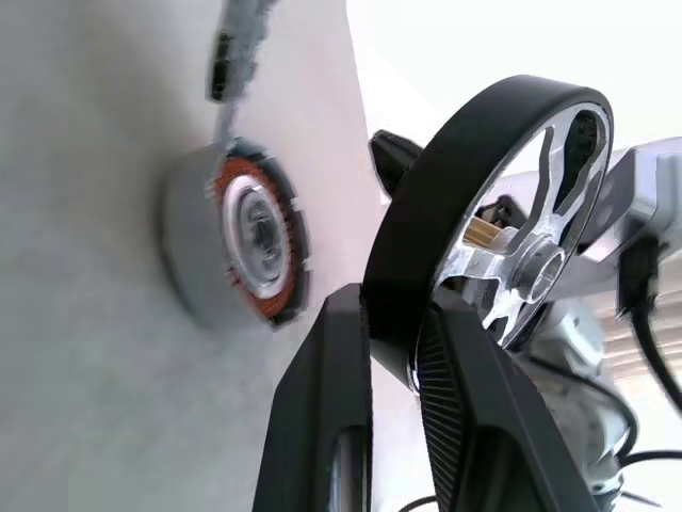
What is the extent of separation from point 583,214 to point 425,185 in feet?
0.28

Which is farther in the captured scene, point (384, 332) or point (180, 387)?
point (180, 387)

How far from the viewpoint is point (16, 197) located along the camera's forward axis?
0.380ft

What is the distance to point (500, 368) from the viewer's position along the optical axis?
0.216 feet

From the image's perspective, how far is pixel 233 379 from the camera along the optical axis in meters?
0.20

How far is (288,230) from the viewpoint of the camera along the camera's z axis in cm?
22.7

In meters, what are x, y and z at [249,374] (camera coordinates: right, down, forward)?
(-0.047, 0.061, 0.218)

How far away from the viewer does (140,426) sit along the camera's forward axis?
148 millimetres

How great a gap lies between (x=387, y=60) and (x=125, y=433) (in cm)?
59.0

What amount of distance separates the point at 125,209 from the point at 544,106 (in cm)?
13.7

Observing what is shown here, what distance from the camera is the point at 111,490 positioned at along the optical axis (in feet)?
0.43

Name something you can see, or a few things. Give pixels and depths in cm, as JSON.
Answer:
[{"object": "spoked rotor", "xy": [532, 256], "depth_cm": 12.4}]

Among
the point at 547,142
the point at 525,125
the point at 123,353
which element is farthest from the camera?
the point at 123,353

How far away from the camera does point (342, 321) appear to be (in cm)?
7.3

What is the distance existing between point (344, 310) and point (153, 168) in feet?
0.42

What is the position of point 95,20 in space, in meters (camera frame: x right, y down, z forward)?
(-0.088, -0.085, 0.150)

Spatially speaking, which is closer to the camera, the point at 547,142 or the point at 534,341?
the point at 547,142

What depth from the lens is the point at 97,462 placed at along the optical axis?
0.425 feet
